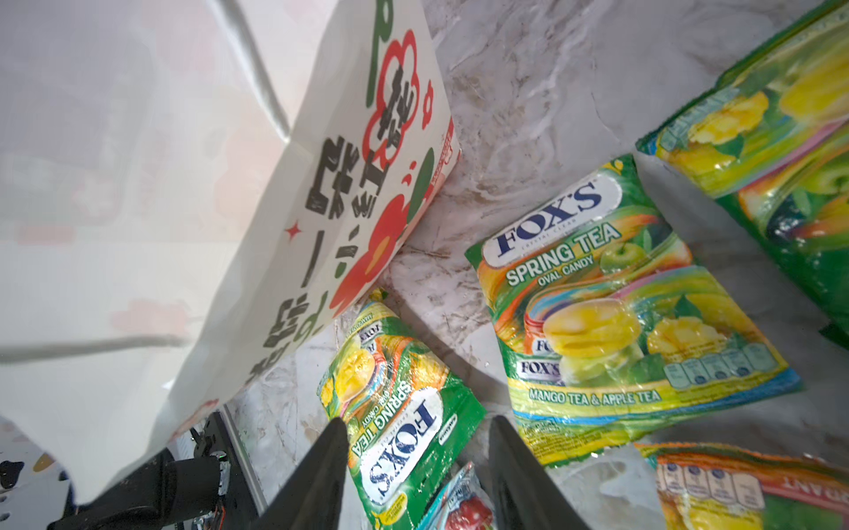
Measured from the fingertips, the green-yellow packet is 6.5in away.
